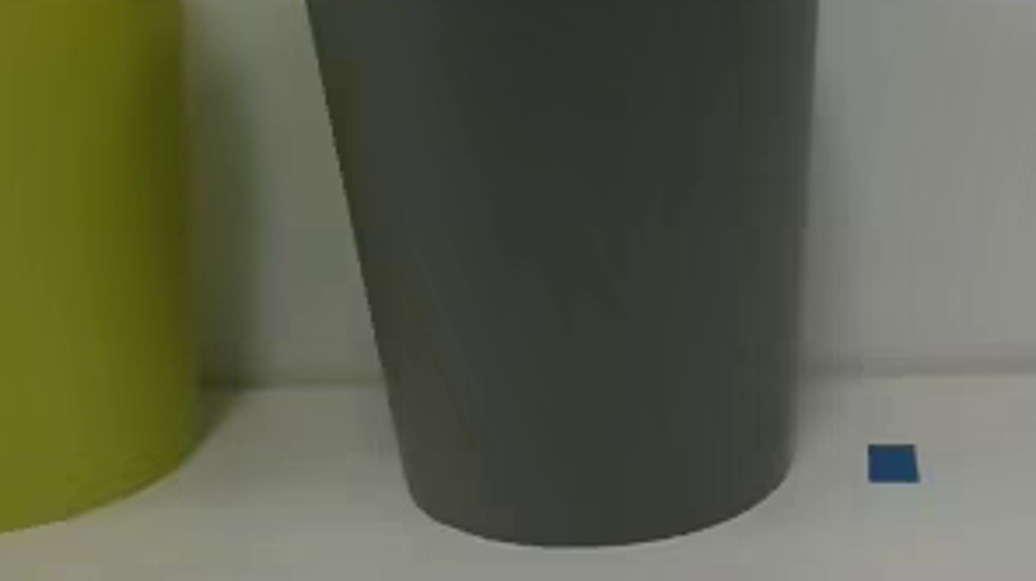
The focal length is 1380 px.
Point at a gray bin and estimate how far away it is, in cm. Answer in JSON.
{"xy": [579, 201], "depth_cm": 45.2}
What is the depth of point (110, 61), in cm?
52.1
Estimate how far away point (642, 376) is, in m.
0.475
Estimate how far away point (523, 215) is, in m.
0.456
